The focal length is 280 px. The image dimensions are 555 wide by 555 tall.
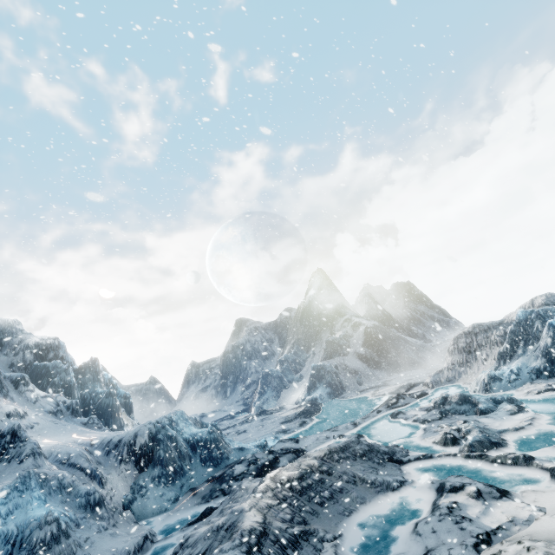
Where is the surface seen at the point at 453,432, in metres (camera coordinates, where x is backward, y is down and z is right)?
(-15.31, 8.54, 9.74)

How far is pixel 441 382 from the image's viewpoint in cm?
3042

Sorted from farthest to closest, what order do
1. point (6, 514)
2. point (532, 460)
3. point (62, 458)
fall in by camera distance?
point (62, 458) → point (6, 514) → point (532, 460)

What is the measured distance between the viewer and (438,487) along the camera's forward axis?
1072 cm

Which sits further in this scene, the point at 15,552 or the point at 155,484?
the point at 155,484

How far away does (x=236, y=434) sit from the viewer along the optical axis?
35.2 m

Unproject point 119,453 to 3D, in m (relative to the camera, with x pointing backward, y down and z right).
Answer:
(-20.02, 12.67, -11.42)

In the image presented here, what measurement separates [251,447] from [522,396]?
20571 millimetres

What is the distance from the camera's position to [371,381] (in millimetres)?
47781

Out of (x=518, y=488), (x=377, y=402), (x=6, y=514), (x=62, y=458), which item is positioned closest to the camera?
(x=518, y=488)

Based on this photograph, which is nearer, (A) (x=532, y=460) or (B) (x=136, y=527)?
(A) (x=532, y=460)

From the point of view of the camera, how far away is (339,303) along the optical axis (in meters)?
75.4

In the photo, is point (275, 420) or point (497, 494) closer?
point (497, 494)

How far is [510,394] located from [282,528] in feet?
66.3

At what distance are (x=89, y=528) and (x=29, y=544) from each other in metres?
2.75

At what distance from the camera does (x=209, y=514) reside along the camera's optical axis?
14.4 metres

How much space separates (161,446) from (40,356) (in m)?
24.9

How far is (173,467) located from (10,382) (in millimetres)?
21427

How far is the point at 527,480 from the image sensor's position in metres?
10.2

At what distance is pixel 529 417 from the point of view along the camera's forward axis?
14.9m

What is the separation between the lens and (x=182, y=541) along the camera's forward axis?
11.0 metres

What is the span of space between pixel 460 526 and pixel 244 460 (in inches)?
575

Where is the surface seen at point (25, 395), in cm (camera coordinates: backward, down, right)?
(-2778, 1176, -2522)
